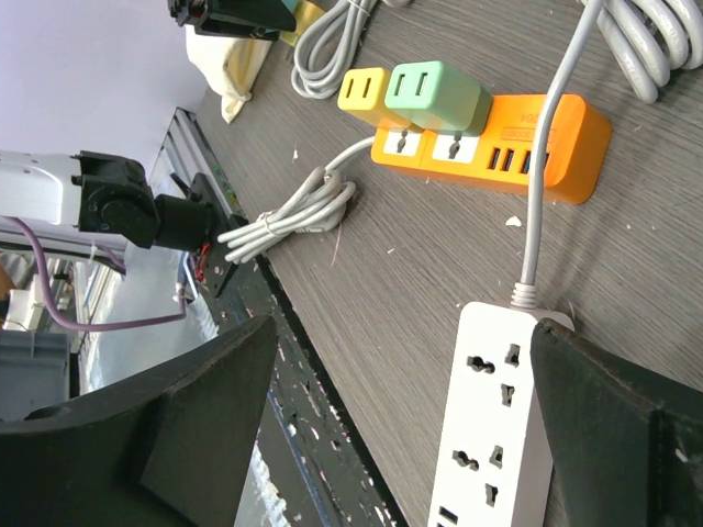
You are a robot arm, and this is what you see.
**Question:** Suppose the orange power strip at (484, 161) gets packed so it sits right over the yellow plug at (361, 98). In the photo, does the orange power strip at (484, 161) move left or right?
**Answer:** left

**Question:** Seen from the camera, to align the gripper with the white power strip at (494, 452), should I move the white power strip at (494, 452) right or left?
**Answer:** left

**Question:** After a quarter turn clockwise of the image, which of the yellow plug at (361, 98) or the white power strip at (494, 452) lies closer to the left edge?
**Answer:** the white power strip

